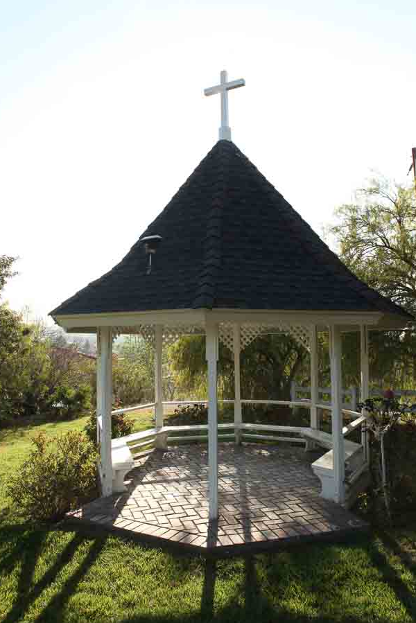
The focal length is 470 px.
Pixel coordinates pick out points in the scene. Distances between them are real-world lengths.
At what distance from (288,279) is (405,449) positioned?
16.5 ft

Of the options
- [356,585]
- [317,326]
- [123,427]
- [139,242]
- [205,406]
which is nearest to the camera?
[356,585]

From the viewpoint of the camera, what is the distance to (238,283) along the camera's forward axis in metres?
6.17

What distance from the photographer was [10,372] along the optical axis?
1587cm

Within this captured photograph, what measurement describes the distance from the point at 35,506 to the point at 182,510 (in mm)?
1984

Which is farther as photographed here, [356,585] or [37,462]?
[37,462]

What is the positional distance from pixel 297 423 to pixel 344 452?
666cm

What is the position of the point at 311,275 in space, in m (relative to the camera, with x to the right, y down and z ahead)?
(1.49, -0.52, 6.78)

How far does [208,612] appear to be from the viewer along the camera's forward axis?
4194 mm

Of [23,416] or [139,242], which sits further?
[23,416]

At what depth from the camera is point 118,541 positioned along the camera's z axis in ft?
18.3

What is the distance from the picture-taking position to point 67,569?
500cm

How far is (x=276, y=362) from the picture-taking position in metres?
15.2

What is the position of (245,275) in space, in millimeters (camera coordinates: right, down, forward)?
(499, -485, 6342)

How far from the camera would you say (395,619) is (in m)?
4.00

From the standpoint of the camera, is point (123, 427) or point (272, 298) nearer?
point (272, 298)

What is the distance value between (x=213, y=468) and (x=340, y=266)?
3710 millimetres

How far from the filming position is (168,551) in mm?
5301

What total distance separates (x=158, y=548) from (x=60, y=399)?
13.1 meters

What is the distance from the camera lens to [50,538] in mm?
5751

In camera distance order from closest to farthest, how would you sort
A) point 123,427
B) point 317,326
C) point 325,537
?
point 325,537 → point 317,326 → point 123,427

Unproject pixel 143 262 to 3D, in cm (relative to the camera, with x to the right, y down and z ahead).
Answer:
(-100, -76, 735)

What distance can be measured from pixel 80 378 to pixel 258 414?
899 centimetres
